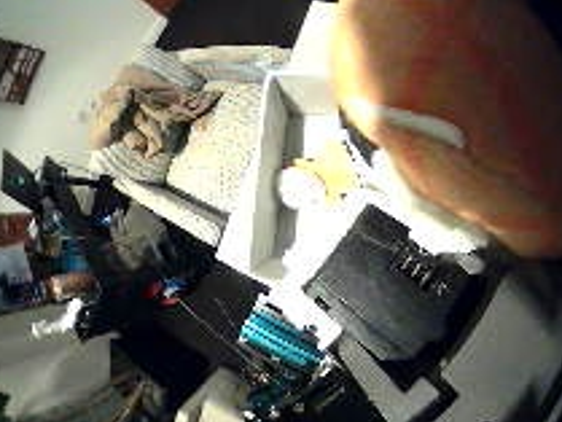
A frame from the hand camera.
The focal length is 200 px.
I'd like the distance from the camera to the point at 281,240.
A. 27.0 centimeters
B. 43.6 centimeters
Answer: B
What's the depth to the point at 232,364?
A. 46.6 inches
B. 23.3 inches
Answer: A
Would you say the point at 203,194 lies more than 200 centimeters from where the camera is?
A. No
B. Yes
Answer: A
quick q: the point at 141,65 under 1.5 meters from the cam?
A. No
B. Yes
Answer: B
